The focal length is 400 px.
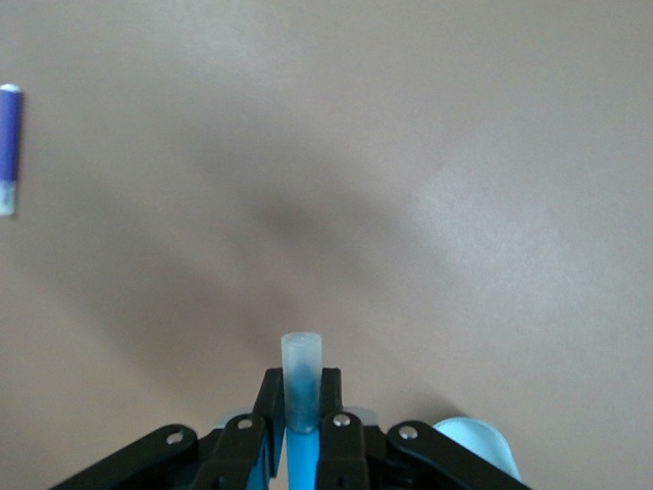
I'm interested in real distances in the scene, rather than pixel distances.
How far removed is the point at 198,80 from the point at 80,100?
0.426 ft

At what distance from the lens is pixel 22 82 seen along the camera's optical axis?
402 mm

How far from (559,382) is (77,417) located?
1.578 ft

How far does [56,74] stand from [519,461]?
57.2 cm

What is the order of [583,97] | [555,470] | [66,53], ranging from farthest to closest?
[66,53], [555,470], [583,97]

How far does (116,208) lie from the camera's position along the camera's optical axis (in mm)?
393

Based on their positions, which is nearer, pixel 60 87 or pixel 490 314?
pixel 490 314

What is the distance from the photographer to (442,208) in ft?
1.102

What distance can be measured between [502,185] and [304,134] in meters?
0.175

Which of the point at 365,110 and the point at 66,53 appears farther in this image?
the point at 66,53

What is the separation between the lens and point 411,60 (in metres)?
0.331

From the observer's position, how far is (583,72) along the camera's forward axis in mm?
308

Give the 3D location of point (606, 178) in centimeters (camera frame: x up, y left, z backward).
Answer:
(5.4, -22.1, -31.1)

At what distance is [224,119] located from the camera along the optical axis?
36.5cm

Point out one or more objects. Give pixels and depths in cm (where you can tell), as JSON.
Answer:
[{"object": "blue marker", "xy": [302, 461], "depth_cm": 14.7}, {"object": "pale blue cup", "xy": [482, 451]}]

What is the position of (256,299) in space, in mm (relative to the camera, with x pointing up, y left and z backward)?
(-50, 68, -373)

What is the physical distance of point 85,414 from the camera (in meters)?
0.421

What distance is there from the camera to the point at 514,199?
0.325 meters
